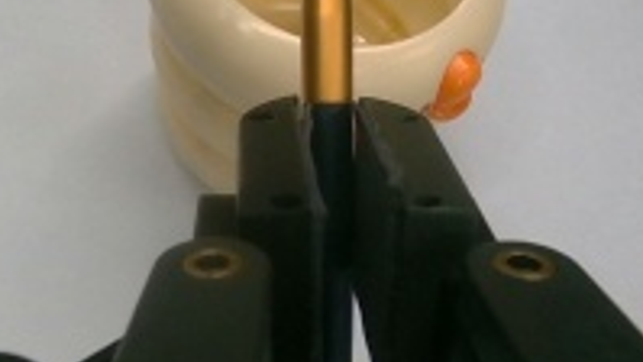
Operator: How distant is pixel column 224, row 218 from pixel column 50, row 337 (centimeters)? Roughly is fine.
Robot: 16 cm.
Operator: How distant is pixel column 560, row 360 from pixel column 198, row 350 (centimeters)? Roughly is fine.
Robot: 3 cm.
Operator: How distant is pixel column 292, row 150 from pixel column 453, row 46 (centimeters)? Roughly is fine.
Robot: 10 cm.
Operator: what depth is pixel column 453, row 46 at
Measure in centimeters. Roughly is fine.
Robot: 19 cm.
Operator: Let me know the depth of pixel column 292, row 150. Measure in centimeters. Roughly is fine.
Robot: 10 cm.
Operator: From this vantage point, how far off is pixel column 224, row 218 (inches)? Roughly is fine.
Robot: 4 in.
